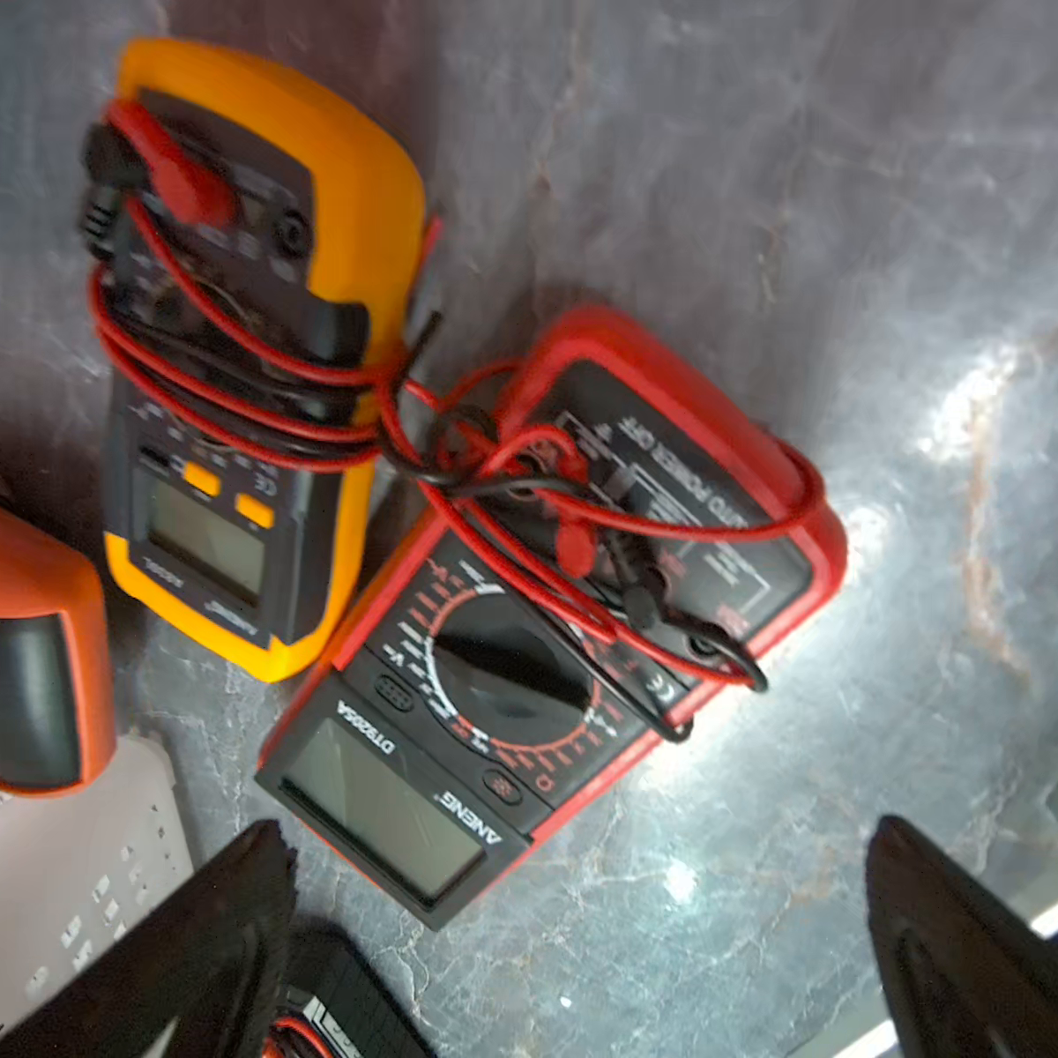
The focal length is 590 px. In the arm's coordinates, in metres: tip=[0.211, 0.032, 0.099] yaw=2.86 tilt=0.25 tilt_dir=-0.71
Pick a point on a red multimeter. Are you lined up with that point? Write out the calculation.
Red multimeter: pixel (539, 623)
Where the gripper would land: (627, 645)
Offset right in the picture ≈ -0.023 m
Offset up in the picture ≈ 0.004 m
Picture right, in the arm's axes = (cos(yaw), sin(yaw)) = (cos(2.86), sin(2.86)) = (-0.961, 0.278)
Picture up, in the arm's axes = (-sin(yaw), cos(yaw)) = (-0.278, -0.961)
Move = offset right × picture right + offset up × picture up = -0.023 × (-0.961, 0.278) + 0.004 × (-0.278, -0.961) = (0.021, -0.010) m
New position = tip + move = (0.211, 0.032) + (0.021, -0.010) = (0.232, 0.022) m
Distance to move = √(0.021² + (-0.010)²) = 0.023 m
Lined up (within 0.02 m)? 0.023 ≥ 0.02, so no
